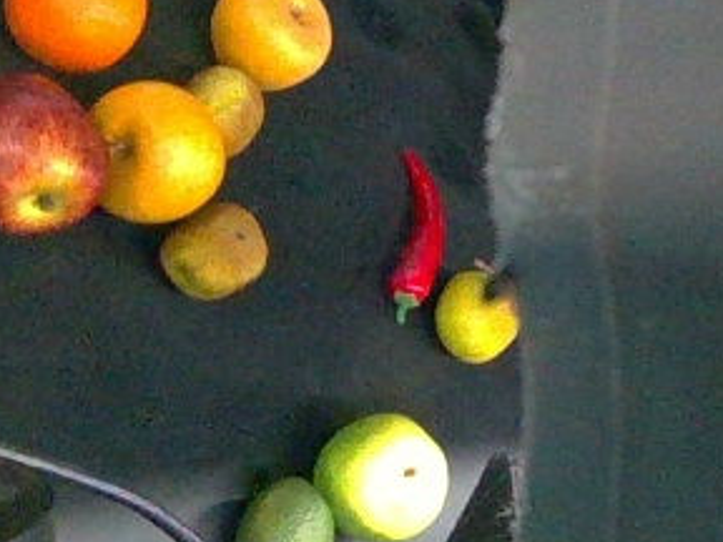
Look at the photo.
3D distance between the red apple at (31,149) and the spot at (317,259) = 244 mm
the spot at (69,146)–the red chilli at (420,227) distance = 320 mm
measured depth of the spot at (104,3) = 582 mm
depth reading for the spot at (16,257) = 555 mm
